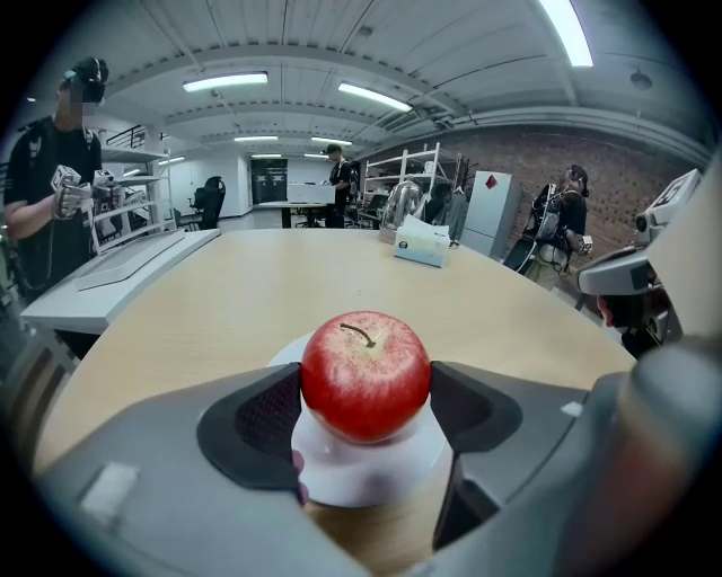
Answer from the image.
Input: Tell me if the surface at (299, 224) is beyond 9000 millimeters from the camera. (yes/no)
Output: no
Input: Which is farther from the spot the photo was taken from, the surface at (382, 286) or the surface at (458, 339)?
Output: The farther one is the surface at (382, 286).
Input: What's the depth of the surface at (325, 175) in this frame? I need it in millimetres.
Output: 5105 millimeters from the camera.
